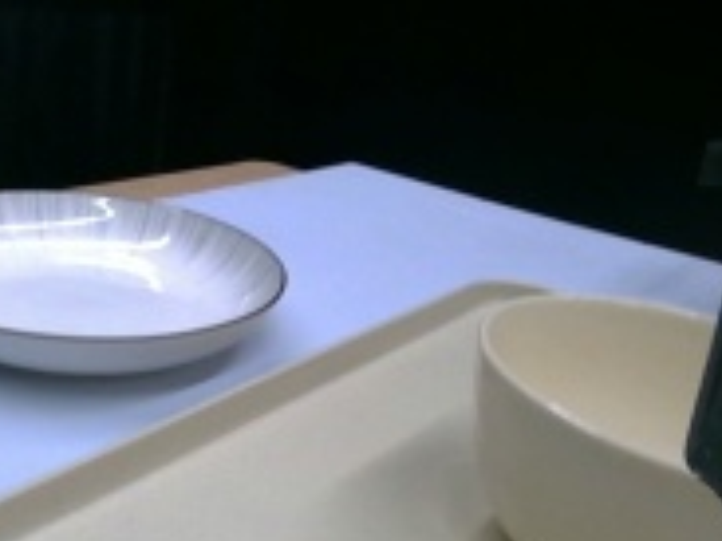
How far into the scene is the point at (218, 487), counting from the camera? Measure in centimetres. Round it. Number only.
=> 27
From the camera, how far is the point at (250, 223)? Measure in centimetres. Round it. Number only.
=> 57
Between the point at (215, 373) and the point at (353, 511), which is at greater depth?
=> point at (215, 373)
